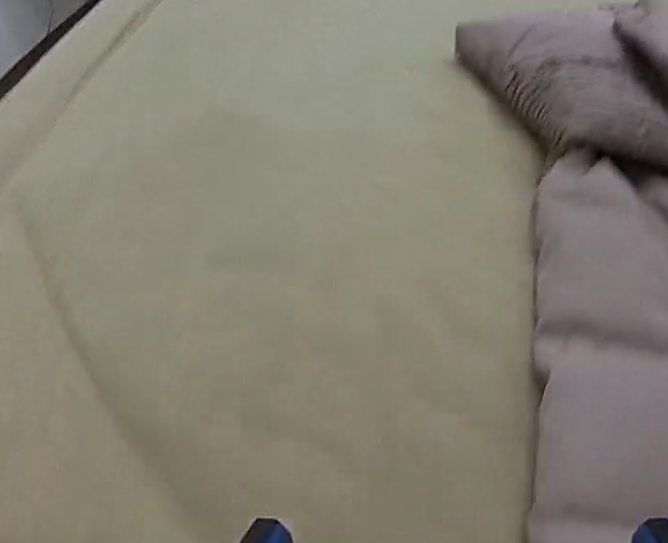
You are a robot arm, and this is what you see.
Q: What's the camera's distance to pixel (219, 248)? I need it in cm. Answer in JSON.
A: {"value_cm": 29.4}
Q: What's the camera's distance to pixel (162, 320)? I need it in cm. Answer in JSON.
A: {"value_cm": 26.5}
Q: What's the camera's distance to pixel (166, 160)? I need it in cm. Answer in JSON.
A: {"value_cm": 35.5}
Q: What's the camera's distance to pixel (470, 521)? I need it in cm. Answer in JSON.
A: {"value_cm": 18.6}
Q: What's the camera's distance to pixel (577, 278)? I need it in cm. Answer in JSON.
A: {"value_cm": 23.8}
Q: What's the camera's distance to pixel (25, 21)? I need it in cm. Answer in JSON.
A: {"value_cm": 181.5}
